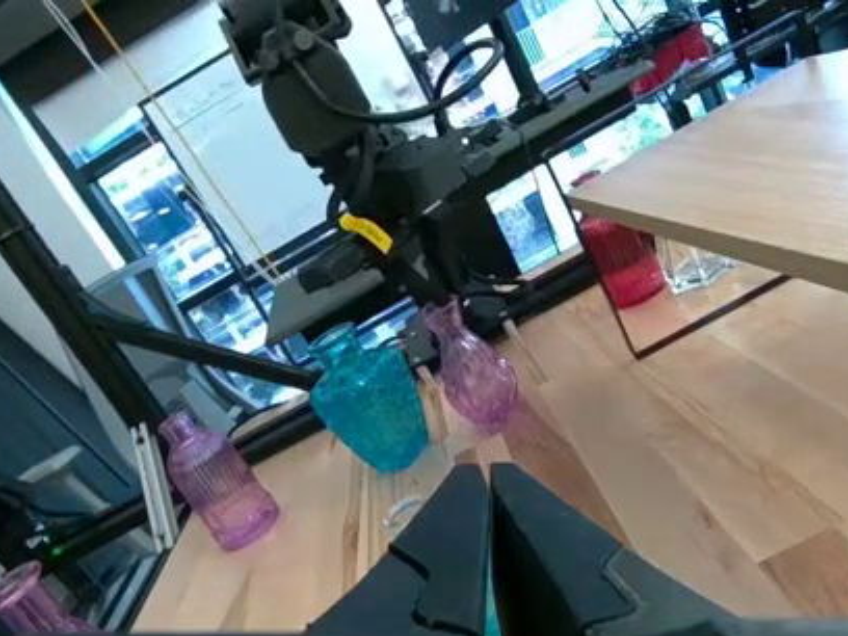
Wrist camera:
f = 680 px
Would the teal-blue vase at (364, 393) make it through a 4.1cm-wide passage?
No
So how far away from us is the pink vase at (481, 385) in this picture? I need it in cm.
It's roughly 55.6cm from the lens.
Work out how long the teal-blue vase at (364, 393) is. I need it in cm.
Looks like 12.9cm.
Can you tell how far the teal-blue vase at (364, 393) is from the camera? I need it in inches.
Looks like 21.9in.
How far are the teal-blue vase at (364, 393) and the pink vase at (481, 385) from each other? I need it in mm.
roughly 96mm
